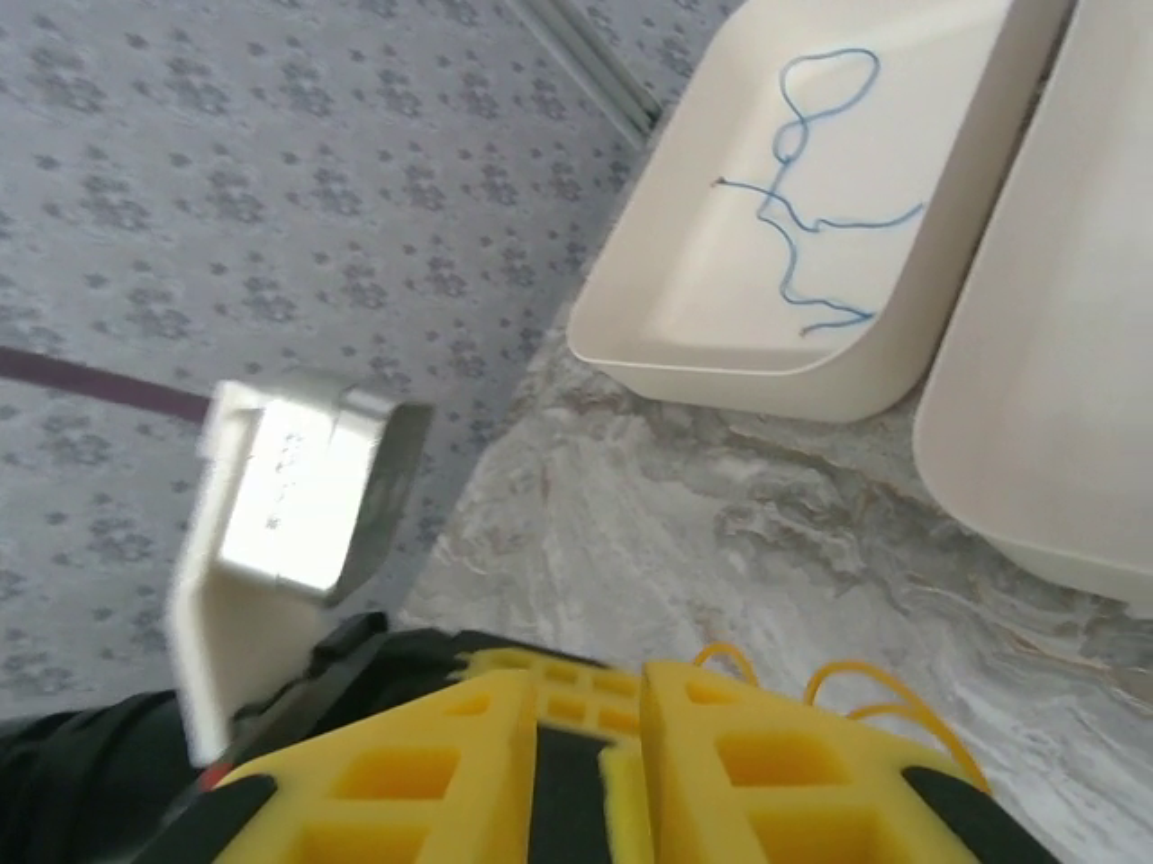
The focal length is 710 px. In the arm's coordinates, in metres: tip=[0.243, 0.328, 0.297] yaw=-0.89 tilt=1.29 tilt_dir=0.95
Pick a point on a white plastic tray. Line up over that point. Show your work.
White plastic tray: pixel (1034, 423)
Going straight down, the gripper lands: below the image
Gap right in the image ≈ 0.058 m
Gap up in the image ≈ 0.192 m
Image right, in the arm's axes = (cos(yaw), sin(yaw)) = (cos(-0.89), sin(-0.89)) = (0.629, -0.777)
Image up, in the arm's axes = (-sin(yaw), cos(yaw)) = (0.777, 0.629)
Move = gap right × image right + gap up × image up = 0.058 × (0.629, -0.777) + 0.192 × (0.777, 0.629) = (0.186, 0.076) m
New position = tip + move = (0.243, 0.328) + (0.186, 0.076) = (0.429, 0.404) m
Distance to move = √(0.186² + 0.076²) = 0.201 m
Already lined up (within 0.02 m)? 0.201 ≥ 0.02, so no
